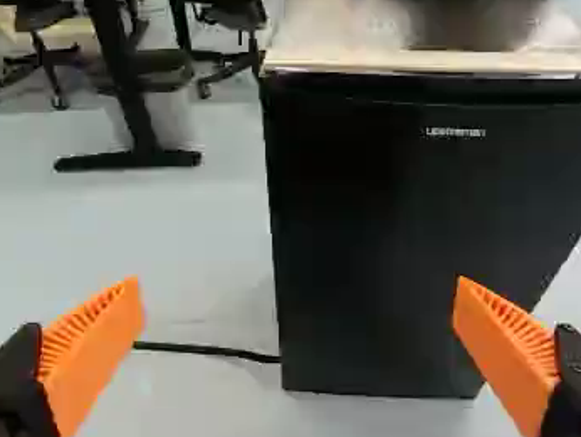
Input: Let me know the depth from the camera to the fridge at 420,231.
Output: ~0.582 metres.
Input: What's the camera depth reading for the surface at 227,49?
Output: ~2.516 metres.
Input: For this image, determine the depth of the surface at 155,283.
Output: ~1.177 metres.
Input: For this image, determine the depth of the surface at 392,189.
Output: ~0.534 metres.
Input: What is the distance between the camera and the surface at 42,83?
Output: ~2.110 metres.
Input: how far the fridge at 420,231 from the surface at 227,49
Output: ~2.301 metres.
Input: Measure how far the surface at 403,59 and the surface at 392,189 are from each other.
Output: ~0.165 metres.
